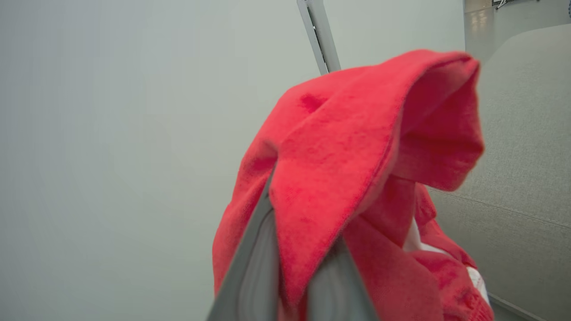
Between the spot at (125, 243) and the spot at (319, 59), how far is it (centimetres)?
That's roughly 70.6 cm.
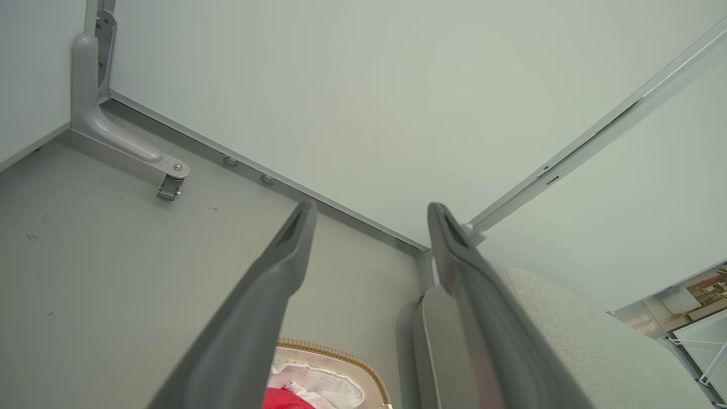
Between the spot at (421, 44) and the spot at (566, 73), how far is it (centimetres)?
That's roughly 33.4 cm.
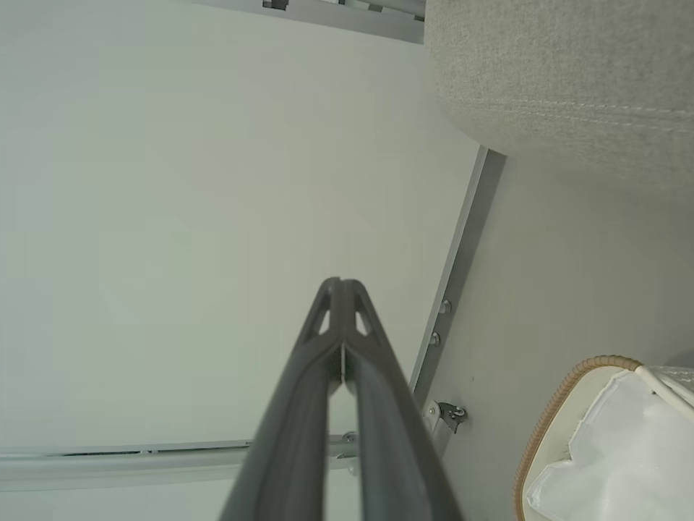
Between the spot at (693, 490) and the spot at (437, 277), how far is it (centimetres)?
That's roughly 57.4 cm.
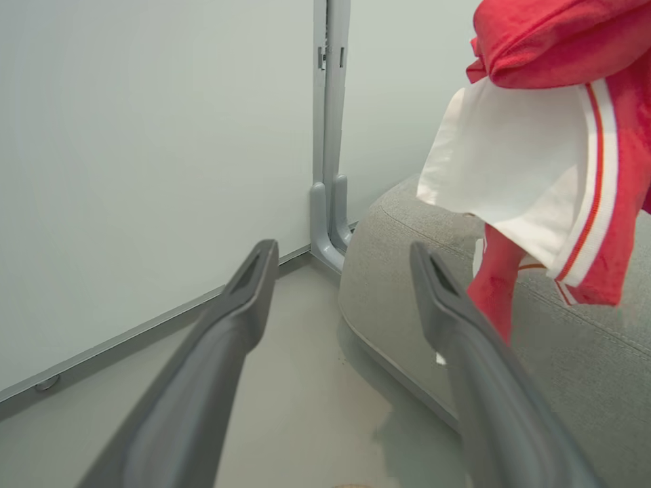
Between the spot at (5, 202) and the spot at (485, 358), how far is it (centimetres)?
That's roughly 58.6 cm.
